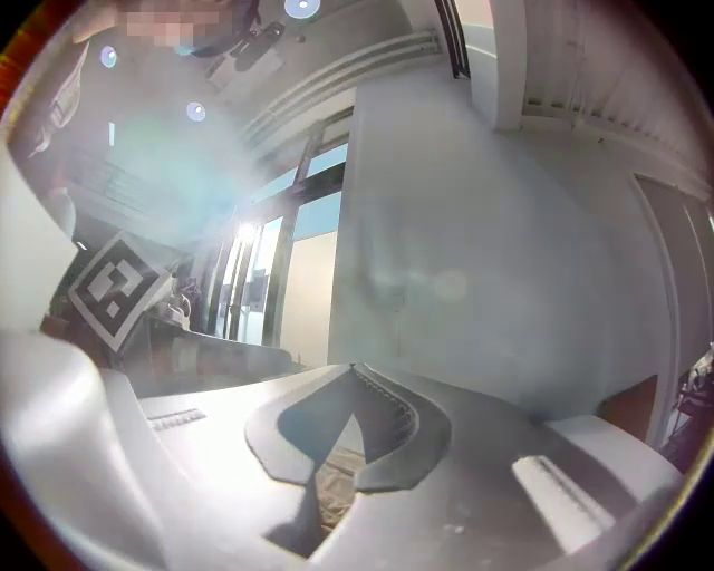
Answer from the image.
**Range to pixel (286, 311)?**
60 in.

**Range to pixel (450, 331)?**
26 in.

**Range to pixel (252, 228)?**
83 in.

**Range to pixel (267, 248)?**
73 in.

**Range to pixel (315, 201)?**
67 in.

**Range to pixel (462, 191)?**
29 in.

